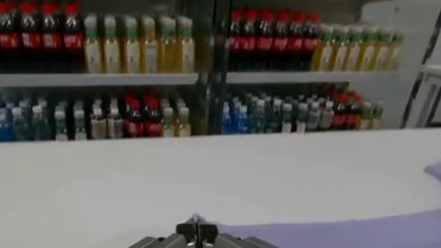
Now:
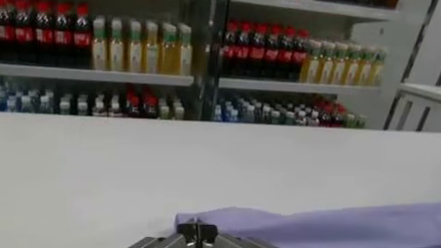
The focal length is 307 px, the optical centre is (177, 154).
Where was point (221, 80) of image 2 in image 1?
[228, 75]
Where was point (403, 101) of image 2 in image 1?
[426, 85]
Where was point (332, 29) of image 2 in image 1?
[341, 11]
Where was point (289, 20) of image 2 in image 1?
[294, 5]
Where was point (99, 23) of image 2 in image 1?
[91, 22]
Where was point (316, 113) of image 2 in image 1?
[330, 104]
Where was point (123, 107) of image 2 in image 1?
[122, 112]
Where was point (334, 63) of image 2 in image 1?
[348, 48]
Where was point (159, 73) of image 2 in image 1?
[160, 73]
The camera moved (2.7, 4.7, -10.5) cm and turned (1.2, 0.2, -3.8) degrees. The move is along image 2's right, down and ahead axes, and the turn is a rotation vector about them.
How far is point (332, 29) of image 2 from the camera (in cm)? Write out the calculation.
Same point in image 1: (341, 11)
Lens distortion: small
Without the rotation = (341, 11) rotated by (-1.2, -0.2, 3.8) degrees = (347, 30)
Parallax in x = 347 - 332 = 15 px
Pixels from centre = 347 - 177 = 170 px
Depth = (focal length * move right - pixels from centre * move ahead) / parallax = (307 * 2.7 - 170 * (-10.5)) / 15 = (828.9 - (-1785)) / 15 = 2613.9 / 15 = 174.3 cm
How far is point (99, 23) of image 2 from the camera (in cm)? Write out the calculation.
Same point in image 1: (91, 22)
Lens distortion: small
Without the rotation = (91, 22) rotated by (-1.2, -0.2, 3.8) degrees = (99, 24)
Parallax in y = 24 - 23 = 1 px, too small to triangulate
Depth: about 121.0 cm
